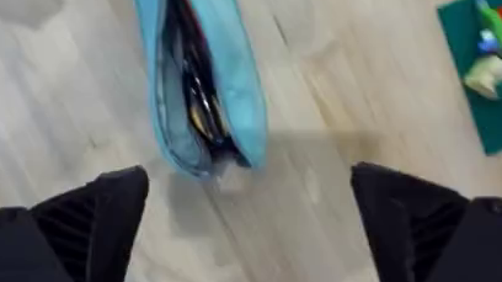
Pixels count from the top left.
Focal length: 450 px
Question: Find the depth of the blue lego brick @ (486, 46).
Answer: around 42.1 cm

